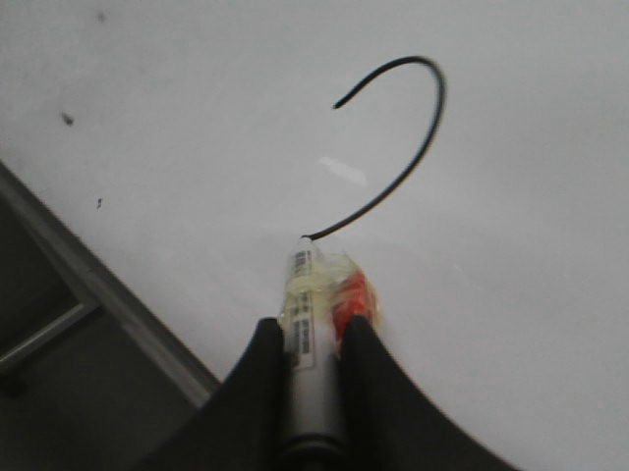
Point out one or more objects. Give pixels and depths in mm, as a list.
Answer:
- marker [306, 285]: 127 mm
- stroke [438, 109]: 176 mm

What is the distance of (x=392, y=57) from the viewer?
18.6 cm

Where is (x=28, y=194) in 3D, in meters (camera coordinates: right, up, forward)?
(-0.190, 0.020, 0.317)

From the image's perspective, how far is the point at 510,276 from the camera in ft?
0.531

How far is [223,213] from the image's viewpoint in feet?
0.752

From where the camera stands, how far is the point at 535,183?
0.519 feet

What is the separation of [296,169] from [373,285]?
0.198 feet

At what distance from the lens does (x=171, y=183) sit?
248 millimetres

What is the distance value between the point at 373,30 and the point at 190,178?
11.3cm

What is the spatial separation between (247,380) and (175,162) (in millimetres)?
185

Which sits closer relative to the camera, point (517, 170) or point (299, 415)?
point (299, 415)

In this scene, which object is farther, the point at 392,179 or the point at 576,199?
the point at 392,179

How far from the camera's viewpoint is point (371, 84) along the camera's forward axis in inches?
7.48

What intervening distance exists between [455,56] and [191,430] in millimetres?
153

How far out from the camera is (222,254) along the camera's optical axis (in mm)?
229

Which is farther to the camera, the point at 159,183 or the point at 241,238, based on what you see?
the point at 159,183

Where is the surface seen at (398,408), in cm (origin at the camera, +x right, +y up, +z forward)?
(1.2, -2.8, 7.4)

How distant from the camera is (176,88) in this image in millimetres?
247
